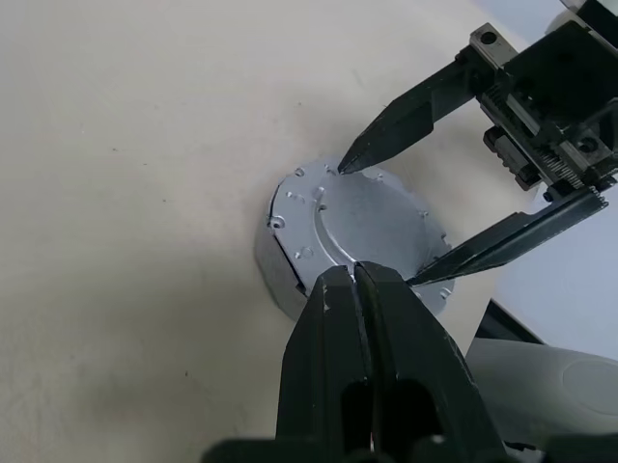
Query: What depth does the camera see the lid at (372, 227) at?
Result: 168 mm
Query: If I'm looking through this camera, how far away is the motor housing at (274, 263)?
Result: 162 mm
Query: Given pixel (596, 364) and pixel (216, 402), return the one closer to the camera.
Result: Pixel (216, 402)
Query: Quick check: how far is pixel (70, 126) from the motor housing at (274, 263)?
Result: 120 mm
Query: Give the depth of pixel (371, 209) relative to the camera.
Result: 173 mm
